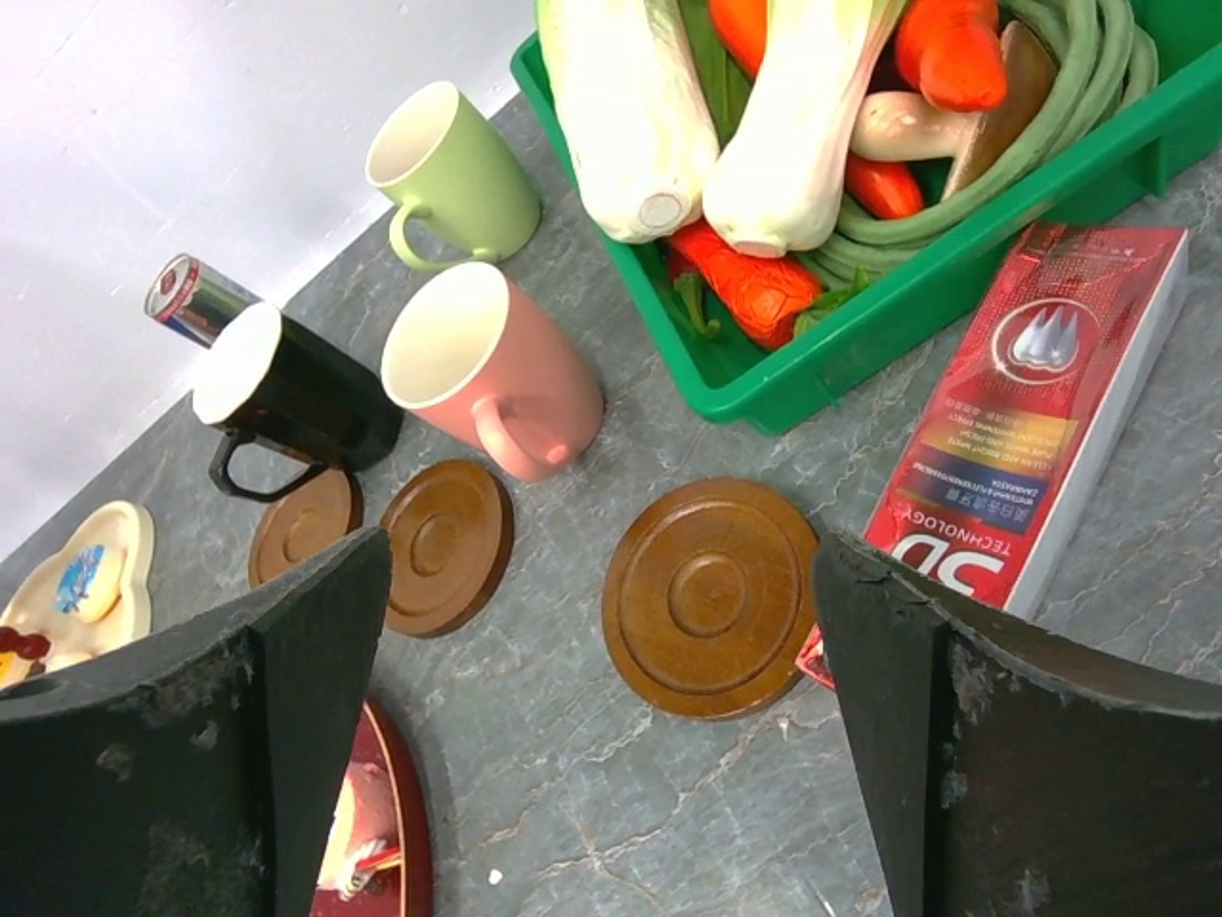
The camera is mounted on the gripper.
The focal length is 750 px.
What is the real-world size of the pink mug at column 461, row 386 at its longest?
Approximately 119 mm.
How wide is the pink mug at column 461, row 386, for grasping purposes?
Approximately 75 mm.
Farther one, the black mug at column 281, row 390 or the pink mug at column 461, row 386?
The black mug.
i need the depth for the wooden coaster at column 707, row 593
Approximately 338 mm.
